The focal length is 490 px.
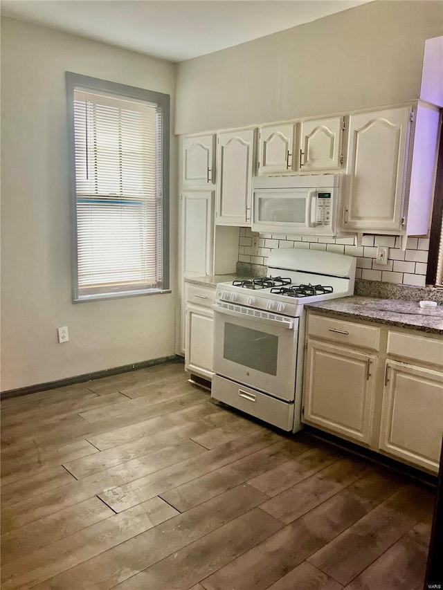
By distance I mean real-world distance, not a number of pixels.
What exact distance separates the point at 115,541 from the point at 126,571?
0.61 feet

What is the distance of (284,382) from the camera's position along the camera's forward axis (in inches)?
120

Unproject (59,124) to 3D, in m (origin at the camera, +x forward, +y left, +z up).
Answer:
(3.54, 1.18, 1.24)

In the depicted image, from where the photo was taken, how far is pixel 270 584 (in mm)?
1893

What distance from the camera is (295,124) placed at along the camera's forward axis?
3.24 m

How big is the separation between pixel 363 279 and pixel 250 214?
938 mm

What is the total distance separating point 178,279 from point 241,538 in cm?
264

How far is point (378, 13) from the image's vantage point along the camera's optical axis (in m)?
2.80

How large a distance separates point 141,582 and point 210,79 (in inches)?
136

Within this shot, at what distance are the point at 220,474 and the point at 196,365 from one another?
133cm

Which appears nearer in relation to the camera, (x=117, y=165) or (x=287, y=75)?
(x=287, y=75)

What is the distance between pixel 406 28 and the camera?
2695mm

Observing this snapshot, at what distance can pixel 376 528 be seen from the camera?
7.34 feet

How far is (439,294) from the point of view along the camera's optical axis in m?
2.94

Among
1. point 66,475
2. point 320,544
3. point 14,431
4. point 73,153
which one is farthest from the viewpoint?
point 73,153

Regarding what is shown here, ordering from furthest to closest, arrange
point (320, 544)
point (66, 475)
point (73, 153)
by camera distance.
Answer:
point (73, 153), point (66, 475), point (320, 544)

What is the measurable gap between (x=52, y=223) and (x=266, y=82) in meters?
1.86

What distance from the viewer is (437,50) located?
2645 millimetres

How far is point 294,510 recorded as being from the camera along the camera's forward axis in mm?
2348

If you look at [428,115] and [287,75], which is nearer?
[428,115]

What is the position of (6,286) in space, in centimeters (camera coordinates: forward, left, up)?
(342, 151, 6)

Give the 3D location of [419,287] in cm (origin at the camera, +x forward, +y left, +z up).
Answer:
(303, -123, 5)

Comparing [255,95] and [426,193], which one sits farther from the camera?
[255,95]
